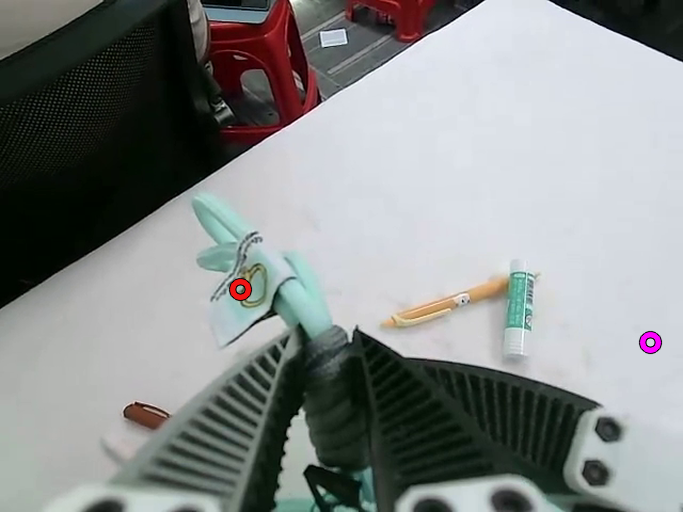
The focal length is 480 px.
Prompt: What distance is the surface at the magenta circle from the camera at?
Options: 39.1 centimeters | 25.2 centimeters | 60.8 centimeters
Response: 39.1 centimeters

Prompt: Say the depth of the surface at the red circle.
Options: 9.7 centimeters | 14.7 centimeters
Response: 14.7 centimeters

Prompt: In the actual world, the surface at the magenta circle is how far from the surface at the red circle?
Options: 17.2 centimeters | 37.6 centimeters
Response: 37.6 centimeters

